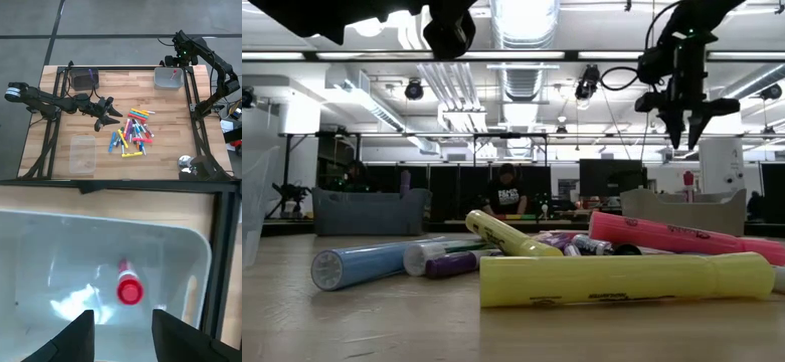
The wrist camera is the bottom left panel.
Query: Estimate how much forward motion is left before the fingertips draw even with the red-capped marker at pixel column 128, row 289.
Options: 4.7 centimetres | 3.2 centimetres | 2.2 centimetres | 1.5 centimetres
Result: 4.7 centimetres
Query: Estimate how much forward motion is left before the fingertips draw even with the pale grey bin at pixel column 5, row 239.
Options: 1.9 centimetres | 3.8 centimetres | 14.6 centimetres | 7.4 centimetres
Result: 14.6 centimetres
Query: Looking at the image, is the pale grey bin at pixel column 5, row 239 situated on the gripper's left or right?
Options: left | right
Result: left
